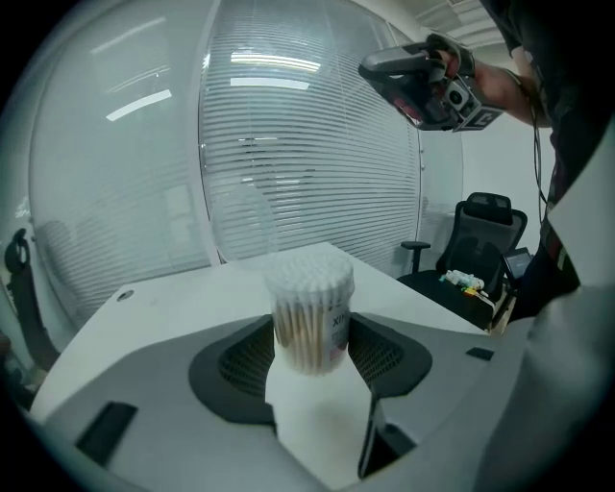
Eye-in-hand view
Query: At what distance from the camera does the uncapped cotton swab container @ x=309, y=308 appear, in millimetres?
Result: 65 millimeters
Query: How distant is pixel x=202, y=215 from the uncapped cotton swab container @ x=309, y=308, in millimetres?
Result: 453 millimeters
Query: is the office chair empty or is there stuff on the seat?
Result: There's stuff sitting on the seat.
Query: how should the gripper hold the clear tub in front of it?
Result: Gently by the sides, kept upright
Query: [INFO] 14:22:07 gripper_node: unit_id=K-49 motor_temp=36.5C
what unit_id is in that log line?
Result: The unit_id is K-49.
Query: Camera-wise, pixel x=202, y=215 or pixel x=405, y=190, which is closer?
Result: pixel x=202, y=215
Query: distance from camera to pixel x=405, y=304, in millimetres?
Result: 206 millimeters
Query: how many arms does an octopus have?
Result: An octopus has eight arms.
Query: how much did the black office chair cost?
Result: Can't tell the price of the chair from a photo.
